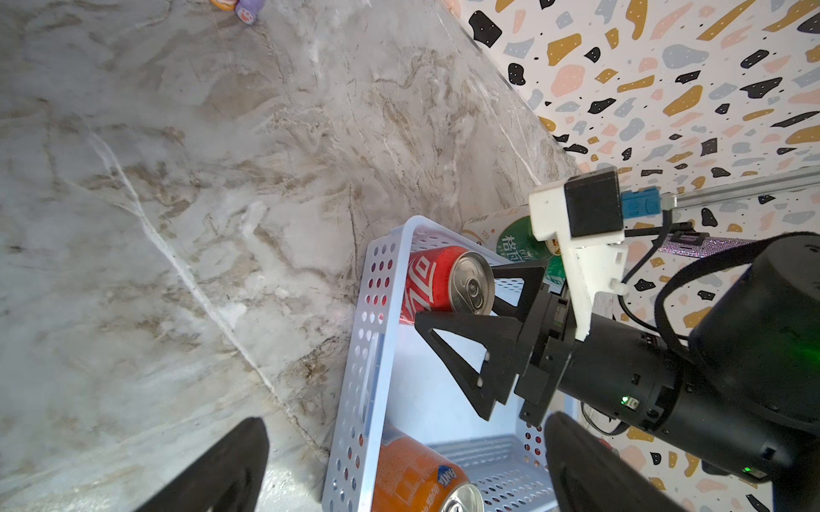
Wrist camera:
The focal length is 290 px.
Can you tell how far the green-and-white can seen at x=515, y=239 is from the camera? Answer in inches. 12.6 in
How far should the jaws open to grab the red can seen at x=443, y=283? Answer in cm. 4.7 cm
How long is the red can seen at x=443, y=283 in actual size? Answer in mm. 72 mm
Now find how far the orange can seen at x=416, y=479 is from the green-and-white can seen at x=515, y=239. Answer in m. 0.234 m
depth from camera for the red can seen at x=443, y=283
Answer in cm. 20.9 cm
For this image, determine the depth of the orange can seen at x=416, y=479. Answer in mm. 211 mm
